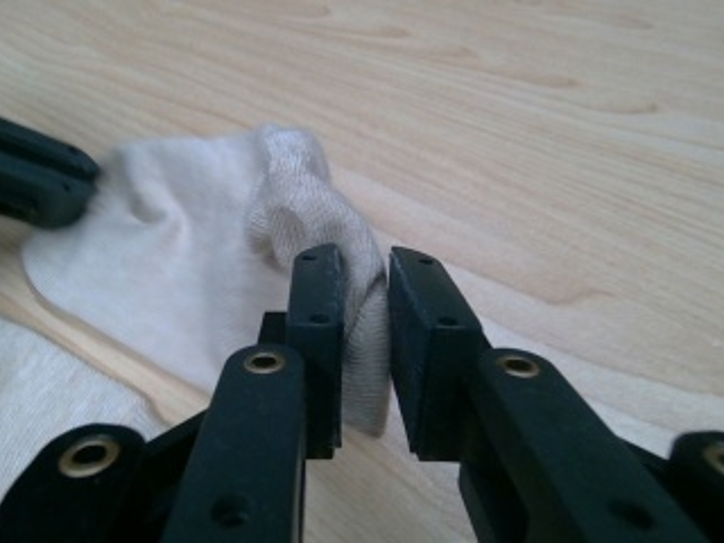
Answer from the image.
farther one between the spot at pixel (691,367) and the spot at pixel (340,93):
The spot at pixel (340,93)
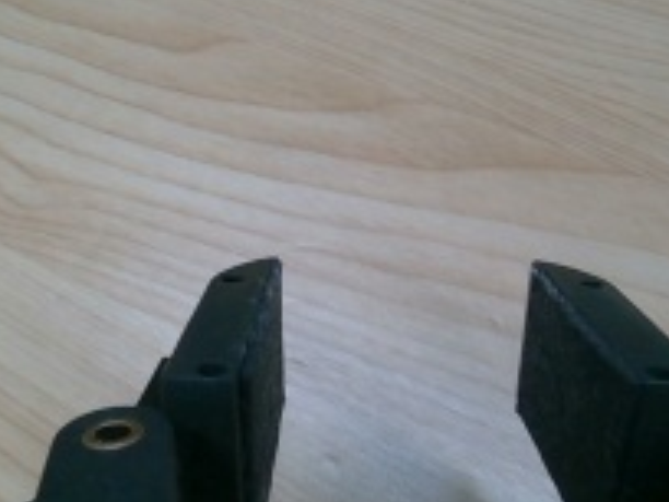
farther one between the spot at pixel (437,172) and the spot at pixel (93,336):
The spot at pixel (437,172)
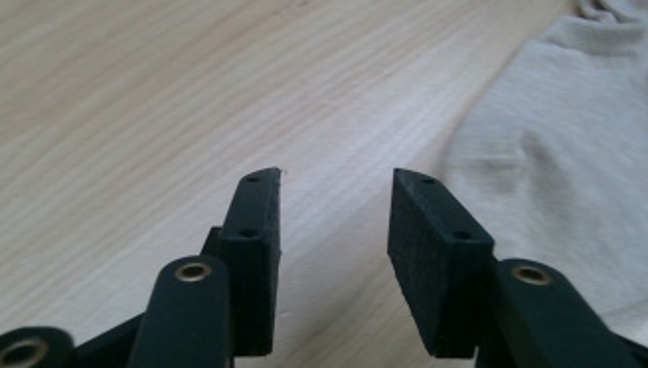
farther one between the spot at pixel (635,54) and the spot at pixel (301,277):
The spot at pixel (635,54)
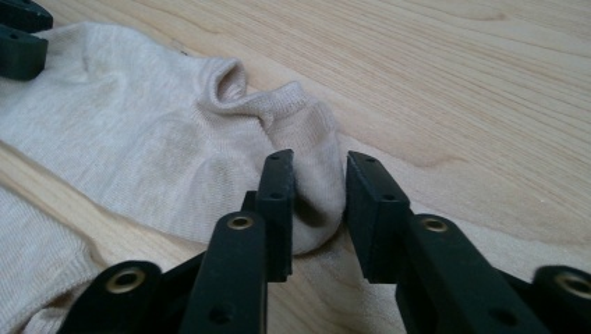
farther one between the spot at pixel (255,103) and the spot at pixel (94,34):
The spot at pixel (94,34)
